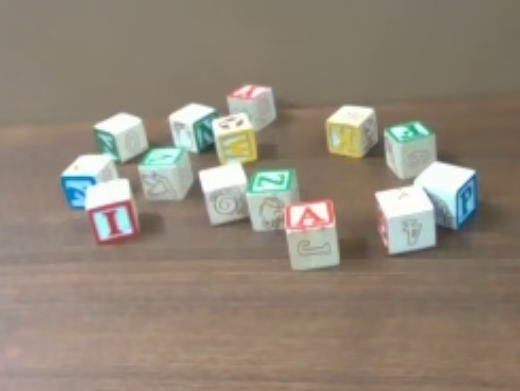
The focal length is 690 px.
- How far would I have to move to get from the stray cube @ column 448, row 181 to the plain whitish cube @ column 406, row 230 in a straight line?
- 4.6 centimeters
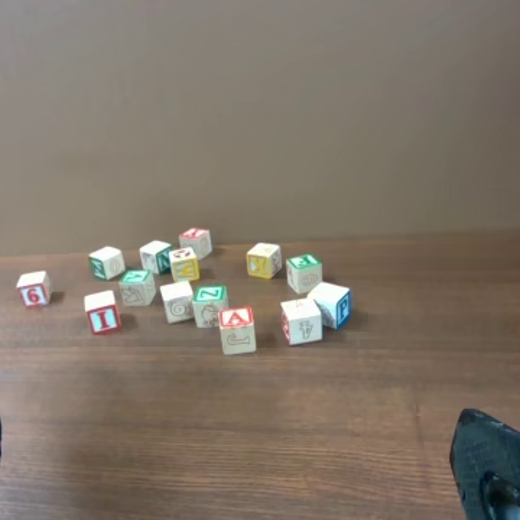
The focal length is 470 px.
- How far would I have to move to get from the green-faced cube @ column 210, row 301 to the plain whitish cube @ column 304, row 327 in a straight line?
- 9.6 centimeters
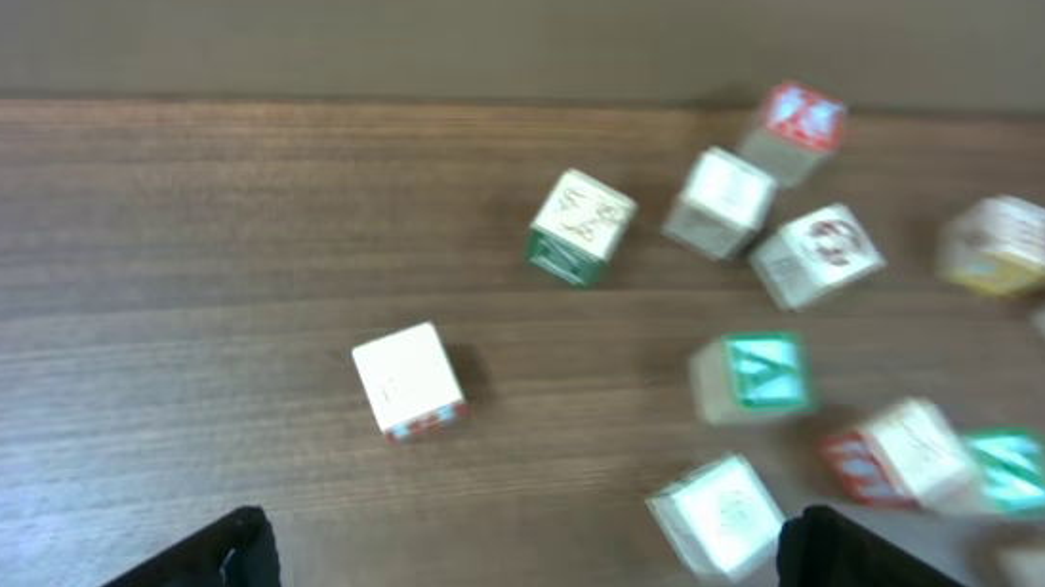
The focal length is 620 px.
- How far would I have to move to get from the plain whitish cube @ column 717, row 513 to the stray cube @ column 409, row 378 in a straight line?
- 11.4 centimeters
